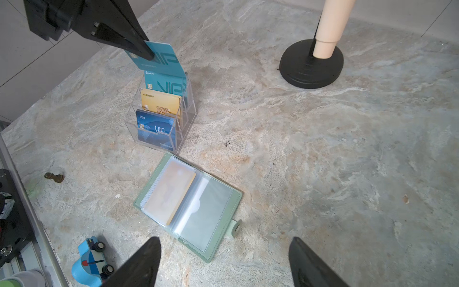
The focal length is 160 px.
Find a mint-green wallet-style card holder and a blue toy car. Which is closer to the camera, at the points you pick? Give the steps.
Mint-green wallet-style card holder: pixel (201, 220), depth ~ 24.7 cm
Blue toy car: pixel (91, 270), depth ~ 22.3 cm
Comparison: 22.3 < 24.7
Closer to the camera: blue toy car
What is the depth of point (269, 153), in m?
0.28
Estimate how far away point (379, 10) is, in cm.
34.3
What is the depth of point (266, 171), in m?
0.27
